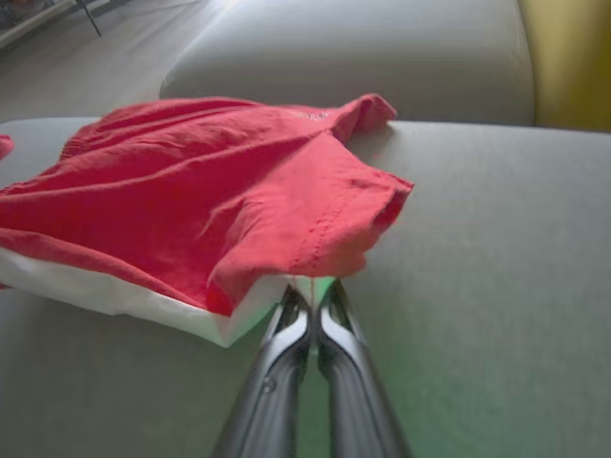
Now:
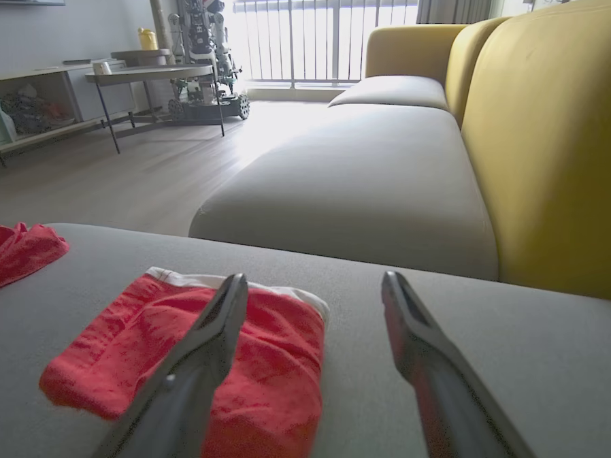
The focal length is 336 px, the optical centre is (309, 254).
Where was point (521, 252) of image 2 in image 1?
[564, 87]
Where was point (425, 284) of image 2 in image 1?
[424, 137]
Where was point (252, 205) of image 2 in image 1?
[222, 67]
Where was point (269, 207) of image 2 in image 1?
[243, 66]
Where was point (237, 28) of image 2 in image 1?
out of view
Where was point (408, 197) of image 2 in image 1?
[418, 28]
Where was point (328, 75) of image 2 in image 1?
out of view
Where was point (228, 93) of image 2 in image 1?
out of view
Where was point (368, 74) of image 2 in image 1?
out of view
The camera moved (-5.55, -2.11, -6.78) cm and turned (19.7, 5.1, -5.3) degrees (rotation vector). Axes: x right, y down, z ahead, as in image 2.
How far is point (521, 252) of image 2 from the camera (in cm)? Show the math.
Match in image 1: (564, 87)
Lens distortion: too large to triangulate
Depth by eye ~ 52.7 cm
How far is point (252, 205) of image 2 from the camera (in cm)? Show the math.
Match in image 1: (222, 67)
Lens distortion: small
Corrected for the turn = (222, 67) rotated by (-19.7, -5.1, 5.3) degrees = (213, 188)
Shift in x = 213 - 252 = -39 px
Pixels from centre = 213 - 309 = -96 px
Depth = (focal length * move right - pixels from centre * move ahead) / shift = (336 * (-5.55) - (-96) * (-6.78)) / (-39) = (-1864.8 - 650.88) / (-39) = -2515.68 / (-39) = 64.5 cm
